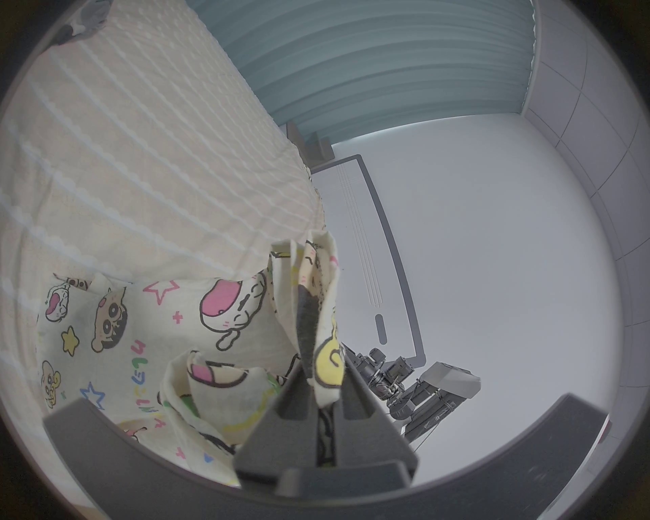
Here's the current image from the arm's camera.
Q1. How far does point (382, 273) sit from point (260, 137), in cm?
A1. 90.8 cm.

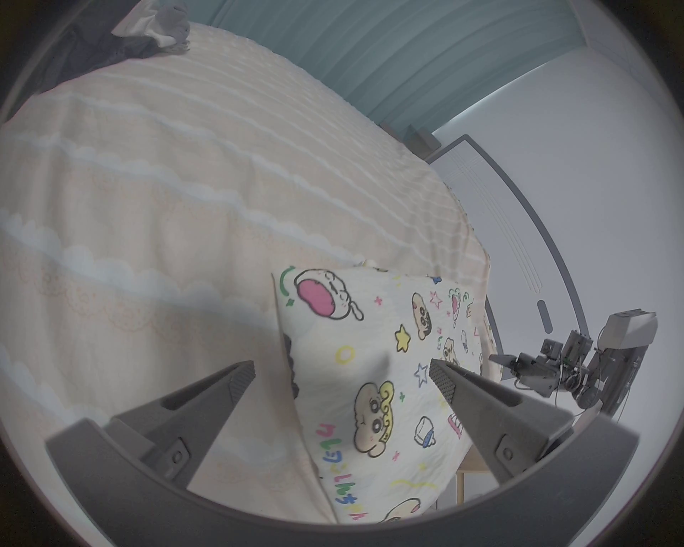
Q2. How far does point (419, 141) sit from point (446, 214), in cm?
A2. 102.7 cm.

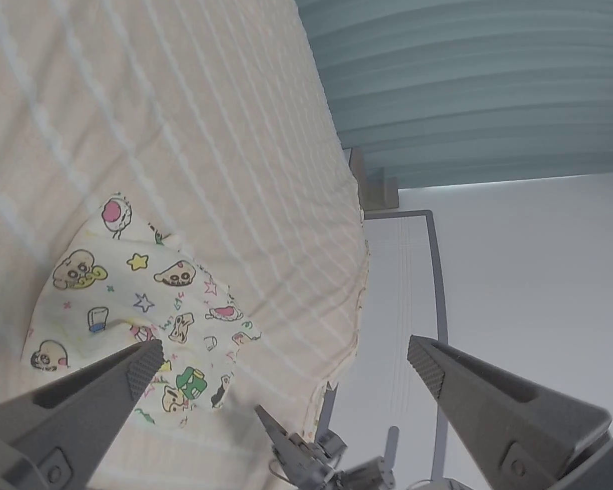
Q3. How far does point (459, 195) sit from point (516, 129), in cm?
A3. 57.2 cm.

